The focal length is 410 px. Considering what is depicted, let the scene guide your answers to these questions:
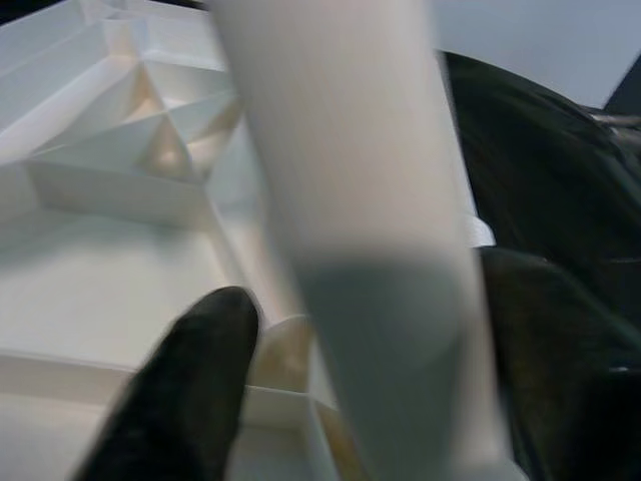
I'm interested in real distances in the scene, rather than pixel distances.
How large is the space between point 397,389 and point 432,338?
12 mm

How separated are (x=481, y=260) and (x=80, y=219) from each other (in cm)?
21.4

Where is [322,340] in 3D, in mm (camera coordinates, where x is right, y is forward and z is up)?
(0, 81, -21)

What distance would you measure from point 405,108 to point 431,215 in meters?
0.019

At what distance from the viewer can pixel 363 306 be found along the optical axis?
7.4cm

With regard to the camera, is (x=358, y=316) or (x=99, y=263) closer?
(x=358, y=316)

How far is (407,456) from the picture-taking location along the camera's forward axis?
0.267 feet

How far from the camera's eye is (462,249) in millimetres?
75

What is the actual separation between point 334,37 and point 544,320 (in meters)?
0.059

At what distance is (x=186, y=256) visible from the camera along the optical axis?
0.216 metres

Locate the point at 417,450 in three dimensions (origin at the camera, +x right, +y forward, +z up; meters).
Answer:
(0.019, 0.081, -0.043)

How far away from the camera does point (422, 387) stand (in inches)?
3.02

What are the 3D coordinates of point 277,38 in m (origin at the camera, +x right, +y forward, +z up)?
(-0.007, 0.068, 0.033)

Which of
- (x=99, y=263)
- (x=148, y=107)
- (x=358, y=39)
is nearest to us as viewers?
(x=358, y=39)

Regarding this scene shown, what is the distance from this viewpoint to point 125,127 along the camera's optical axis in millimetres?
276

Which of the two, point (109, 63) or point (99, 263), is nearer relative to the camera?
point (99, 263)

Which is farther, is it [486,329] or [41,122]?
[41,122]

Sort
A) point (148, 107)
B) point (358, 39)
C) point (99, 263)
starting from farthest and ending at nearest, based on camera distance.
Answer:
point (148, 107) > point (99, 263) > point (358, 39)

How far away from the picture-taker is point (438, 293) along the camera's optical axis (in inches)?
2.93

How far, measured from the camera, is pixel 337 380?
0.082 meters

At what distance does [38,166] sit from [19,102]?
2.51 inches

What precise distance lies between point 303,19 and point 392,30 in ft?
0.048

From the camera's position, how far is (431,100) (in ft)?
0.234
